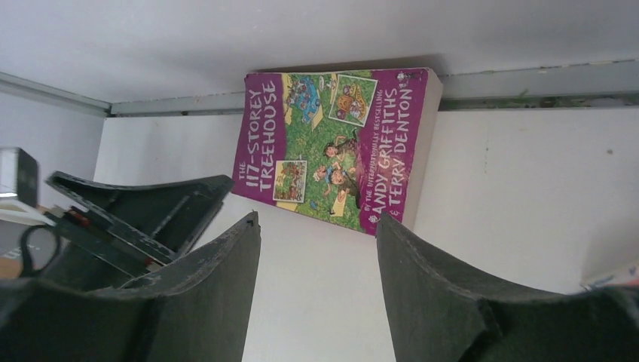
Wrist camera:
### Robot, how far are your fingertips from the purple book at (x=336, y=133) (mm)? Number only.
141

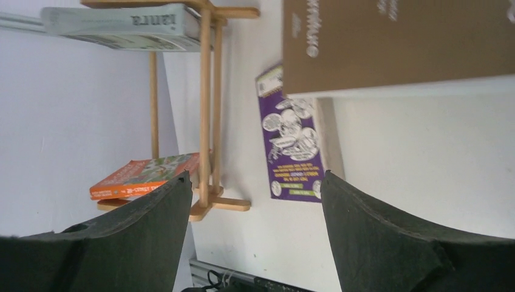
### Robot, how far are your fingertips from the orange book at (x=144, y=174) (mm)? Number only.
406

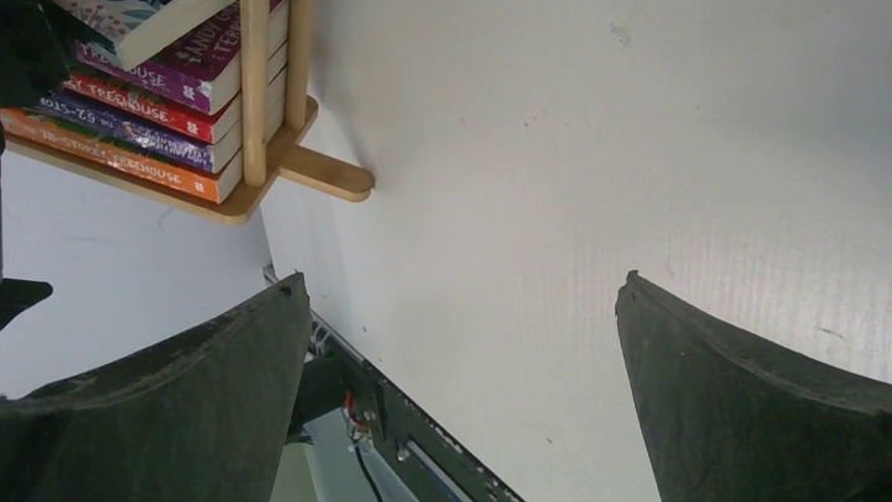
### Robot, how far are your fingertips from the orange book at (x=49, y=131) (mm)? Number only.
342

